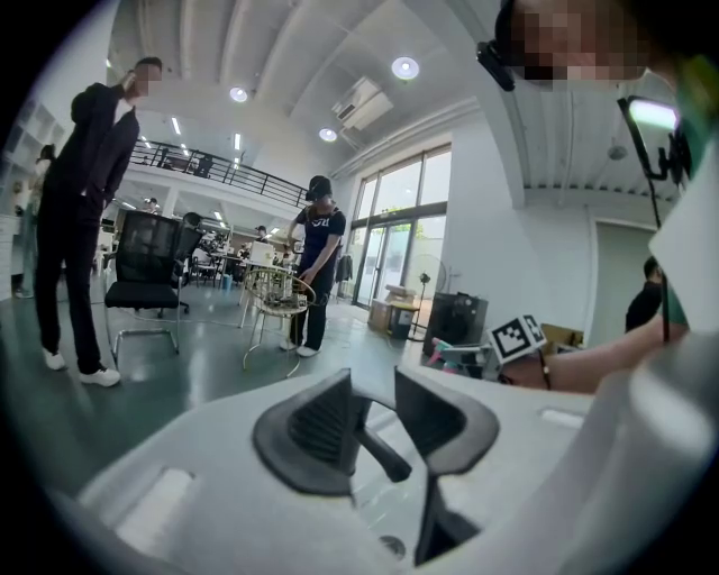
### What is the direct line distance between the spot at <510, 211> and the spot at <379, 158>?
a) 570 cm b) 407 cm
b

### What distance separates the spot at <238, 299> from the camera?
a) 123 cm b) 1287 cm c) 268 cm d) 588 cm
c

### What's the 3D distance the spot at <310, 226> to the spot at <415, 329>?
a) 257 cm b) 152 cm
a

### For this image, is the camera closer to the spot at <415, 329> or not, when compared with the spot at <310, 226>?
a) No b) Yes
a

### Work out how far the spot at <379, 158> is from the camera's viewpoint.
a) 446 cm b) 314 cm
a

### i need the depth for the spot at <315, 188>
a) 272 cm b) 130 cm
b

